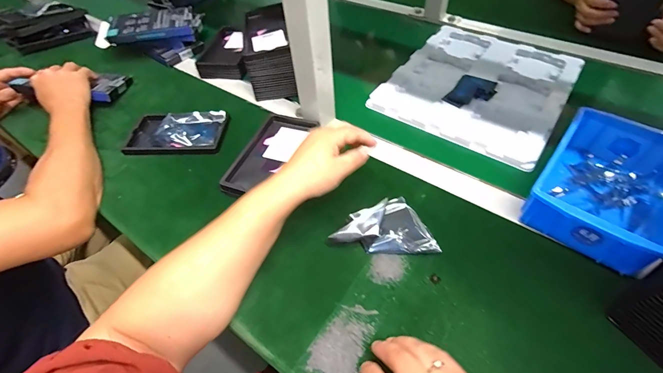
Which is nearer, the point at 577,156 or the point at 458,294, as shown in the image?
the point at 458,294

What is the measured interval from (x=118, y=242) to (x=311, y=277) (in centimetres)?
60.0

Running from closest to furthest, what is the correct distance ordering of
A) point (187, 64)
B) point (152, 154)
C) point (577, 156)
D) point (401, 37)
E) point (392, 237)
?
1. point (392, 237)
2. point (577, 156)
3. point (152, 154)
4. point (187, 64)
5. point (401, 37)

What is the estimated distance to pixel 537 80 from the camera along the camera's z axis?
1.863ft

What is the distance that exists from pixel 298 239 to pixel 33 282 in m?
0.498

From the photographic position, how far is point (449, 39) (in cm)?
68.3

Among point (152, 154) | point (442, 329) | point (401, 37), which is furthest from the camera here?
point (401, 37)

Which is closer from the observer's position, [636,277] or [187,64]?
[636,277]

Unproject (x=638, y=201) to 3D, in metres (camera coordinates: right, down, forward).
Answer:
(0.392, 0.019, 0.404)

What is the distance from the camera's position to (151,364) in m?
0.255

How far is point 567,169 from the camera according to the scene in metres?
0.441

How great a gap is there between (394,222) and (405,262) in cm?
5.2

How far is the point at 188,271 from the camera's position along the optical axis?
11.99 inches

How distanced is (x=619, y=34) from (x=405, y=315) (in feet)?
2.383

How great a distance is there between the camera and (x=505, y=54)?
62.9 cm

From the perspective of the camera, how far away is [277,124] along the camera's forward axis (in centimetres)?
52.7

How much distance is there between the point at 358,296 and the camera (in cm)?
35.3

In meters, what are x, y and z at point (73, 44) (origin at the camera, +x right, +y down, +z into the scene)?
(-0.641, -0.354, 0.787)

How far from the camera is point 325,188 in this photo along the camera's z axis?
34.4 centimetres

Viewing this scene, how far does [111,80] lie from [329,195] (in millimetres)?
518

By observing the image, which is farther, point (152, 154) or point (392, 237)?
point (152, 154)

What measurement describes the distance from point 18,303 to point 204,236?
0.461 meters

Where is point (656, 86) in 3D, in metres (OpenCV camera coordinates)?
(0.594, -0.183, 0.578)
